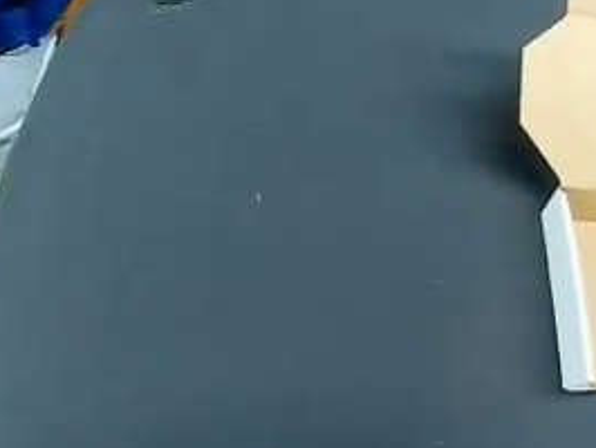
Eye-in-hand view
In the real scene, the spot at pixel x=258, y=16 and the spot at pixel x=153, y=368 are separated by 34.9 centimetres, point to point.
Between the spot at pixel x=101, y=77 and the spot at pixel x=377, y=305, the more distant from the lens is the spot at pixel x=101, y=77.
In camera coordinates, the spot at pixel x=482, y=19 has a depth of 43.5 centimetres.
